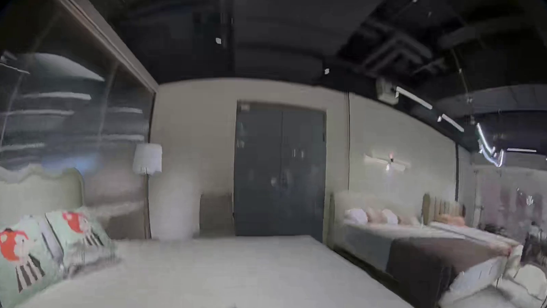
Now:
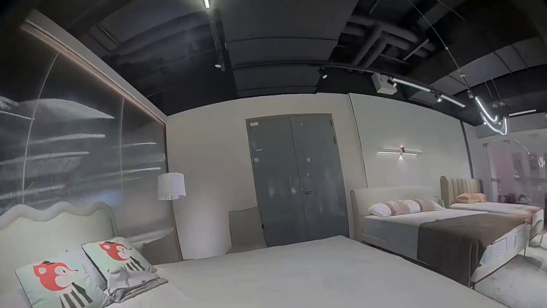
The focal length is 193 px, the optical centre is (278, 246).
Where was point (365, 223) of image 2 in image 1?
[339, 227]
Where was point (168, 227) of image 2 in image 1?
[139, 201]
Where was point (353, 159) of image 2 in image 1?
[339, 161]
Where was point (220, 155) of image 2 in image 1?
[204, 134]
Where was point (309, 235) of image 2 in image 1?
[281, 229]
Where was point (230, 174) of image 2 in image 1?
[211, 155]
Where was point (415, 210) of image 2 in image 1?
[393, 222]
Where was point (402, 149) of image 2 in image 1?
[391, 160]
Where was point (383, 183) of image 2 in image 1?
[365, 189]
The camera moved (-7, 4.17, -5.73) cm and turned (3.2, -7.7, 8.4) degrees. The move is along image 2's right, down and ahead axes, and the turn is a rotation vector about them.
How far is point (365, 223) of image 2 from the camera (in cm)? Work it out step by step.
In image 1: (339, 227)
Lens distortion: too large to triangulate
Estimated depth ~ 276.7 cm
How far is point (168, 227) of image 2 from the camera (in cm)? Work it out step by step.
In image 1: (139, 201)
Lens distortion: too large to triangulate
Estimated depth ~ 261.0 cm
